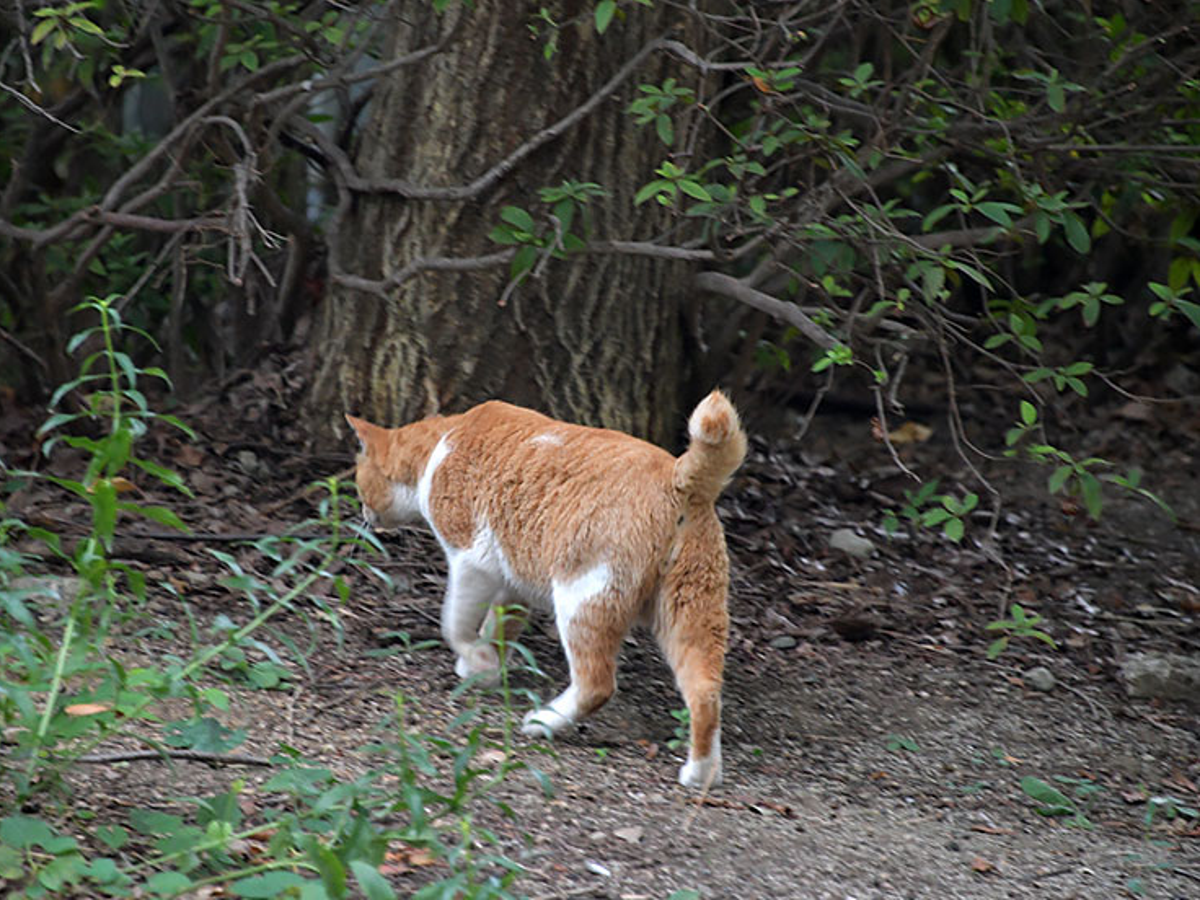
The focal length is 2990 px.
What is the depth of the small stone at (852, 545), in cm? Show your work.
Opposite edges: (831, 534), (873, 554)
Actual span ~ 17.9 cm
Apparent span = sqrt((873 - 831)**2 + (554 - 534)**2) = 47 px
Distance from the camera = focal length * actual span / apparent span = 2990 * 17.9 / 47 = 1138.7 cm
